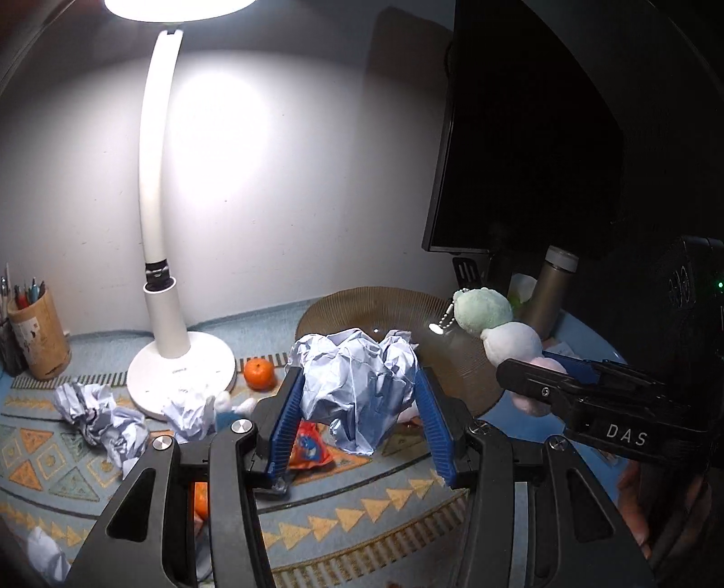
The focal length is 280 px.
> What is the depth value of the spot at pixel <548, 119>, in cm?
31.2 cm.
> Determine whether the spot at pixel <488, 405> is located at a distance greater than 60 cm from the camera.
No.
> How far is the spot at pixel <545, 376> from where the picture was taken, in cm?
12.4 cm.
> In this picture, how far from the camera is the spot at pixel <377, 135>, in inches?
14.6 in.
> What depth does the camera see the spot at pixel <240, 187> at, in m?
0.329 m.
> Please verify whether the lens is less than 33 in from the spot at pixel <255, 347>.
Yes.
